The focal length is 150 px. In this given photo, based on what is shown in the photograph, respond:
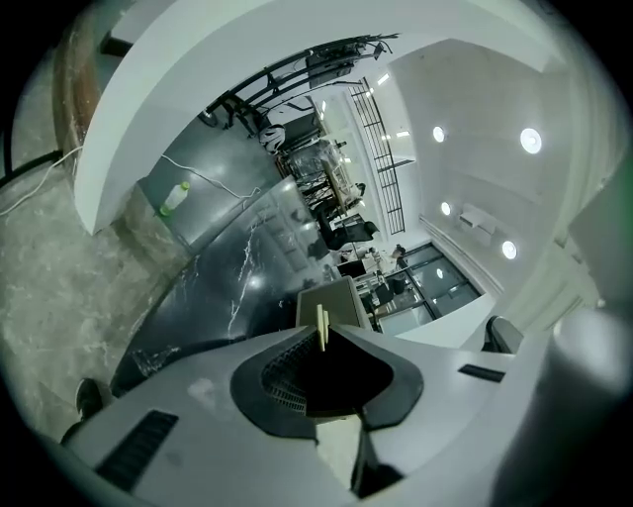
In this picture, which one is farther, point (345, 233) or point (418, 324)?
point (418, 324)

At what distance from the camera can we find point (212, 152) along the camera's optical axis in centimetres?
90.5

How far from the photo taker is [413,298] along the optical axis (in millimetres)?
4735

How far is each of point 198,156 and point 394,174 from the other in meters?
7.090

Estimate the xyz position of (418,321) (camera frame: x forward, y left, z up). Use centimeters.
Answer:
(408.8, -325.8, -229.6)

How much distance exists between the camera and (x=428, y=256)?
5.806 meters

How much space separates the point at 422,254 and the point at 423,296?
227.7cm

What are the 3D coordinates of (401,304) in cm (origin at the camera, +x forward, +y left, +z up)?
(477.4, -292.0, -190.3)

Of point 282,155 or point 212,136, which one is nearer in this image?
point 212,136

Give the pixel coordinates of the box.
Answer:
[336, 301]

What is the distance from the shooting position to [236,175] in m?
1.167

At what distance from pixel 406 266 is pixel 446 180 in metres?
4.008

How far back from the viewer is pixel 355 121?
434.9 centimetres

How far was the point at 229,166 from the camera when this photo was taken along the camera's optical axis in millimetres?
1099

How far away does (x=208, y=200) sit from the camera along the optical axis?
79.3cm

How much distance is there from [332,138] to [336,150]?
3.334 metres

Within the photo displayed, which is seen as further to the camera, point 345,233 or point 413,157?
point 413,157

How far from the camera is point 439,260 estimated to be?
543.2 cm
